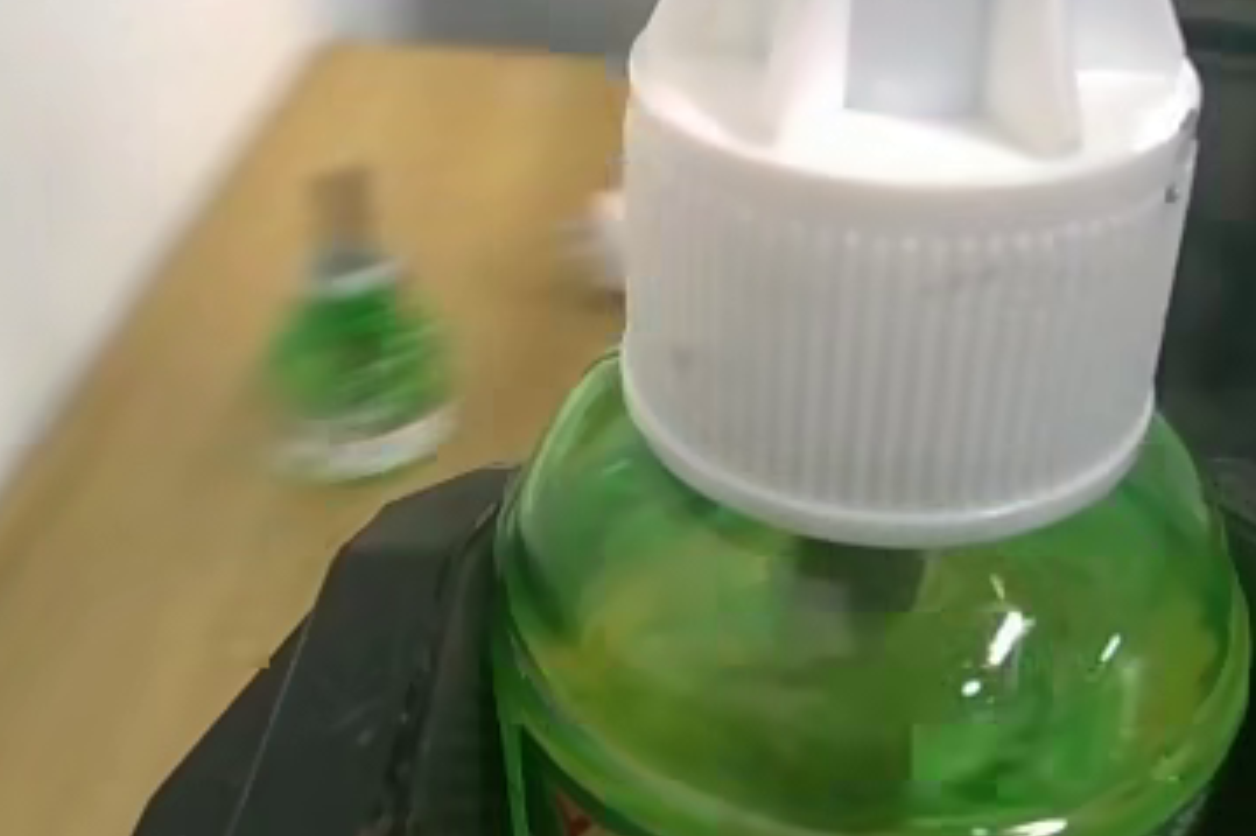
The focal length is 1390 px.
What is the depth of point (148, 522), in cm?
35.0
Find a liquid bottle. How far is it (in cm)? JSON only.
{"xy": [869, 652], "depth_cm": 6.5}
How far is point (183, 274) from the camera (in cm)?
43.7
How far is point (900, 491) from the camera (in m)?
0.062
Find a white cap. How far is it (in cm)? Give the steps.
Pixel: (914, 92)
Opposite edges: (638, 47), (1180, 47)
Size in the image = 1180 - 638 = 542 px
Actual size ≈ 2.4 cm
Distance = focal length · actual size / size in the image = 1390 · 2.4 / 542 = 6.2 cm
